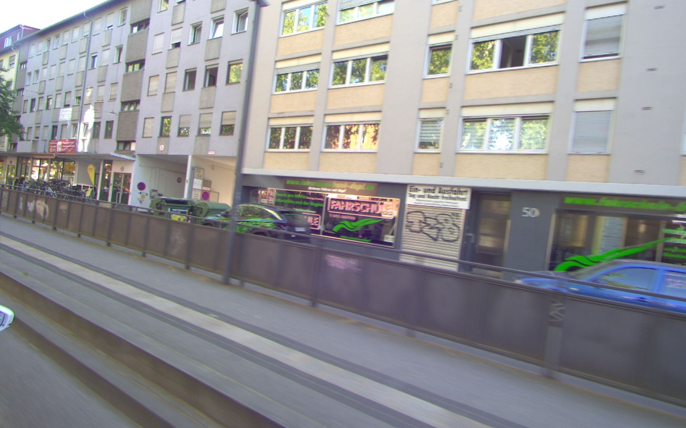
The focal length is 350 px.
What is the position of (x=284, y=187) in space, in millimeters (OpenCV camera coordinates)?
(-2932, -1686, 17222)

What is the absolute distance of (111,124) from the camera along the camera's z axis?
2913 cm

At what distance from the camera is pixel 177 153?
21.8m

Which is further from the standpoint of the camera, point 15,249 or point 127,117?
point 127,117

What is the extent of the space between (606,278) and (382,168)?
8.95 meters

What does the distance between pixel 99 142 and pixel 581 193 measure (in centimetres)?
3125

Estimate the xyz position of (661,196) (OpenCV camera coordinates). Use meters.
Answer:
(8.76, -0.73, 9.74)

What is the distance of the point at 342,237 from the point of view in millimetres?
15276

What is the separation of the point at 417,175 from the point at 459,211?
206cm

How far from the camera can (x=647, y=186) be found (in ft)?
32.6

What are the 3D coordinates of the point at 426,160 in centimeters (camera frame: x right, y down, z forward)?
(313, -233, 1346)

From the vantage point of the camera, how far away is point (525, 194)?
1170 cm

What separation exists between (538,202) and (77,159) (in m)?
33.4

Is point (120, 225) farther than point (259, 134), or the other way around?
point (259, 134)

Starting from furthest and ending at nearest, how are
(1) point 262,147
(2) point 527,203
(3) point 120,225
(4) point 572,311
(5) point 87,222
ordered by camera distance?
(1) point 262,147 > (2) point 527,203 > (5) point 87,222 > (3) point 120,225 > (4) point 572,311

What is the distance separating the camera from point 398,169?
1394 centimetres

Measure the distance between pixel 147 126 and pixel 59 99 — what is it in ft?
49.6

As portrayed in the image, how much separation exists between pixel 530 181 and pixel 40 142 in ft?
136

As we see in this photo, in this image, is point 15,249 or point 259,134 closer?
point 15,249

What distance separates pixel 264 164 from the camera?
17.8 m

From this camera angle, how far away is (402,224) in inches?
547

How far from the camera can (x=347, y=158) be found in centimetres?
1527

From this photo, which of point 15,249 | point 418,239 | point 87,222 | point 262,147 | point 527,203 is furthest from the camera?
point 262,147
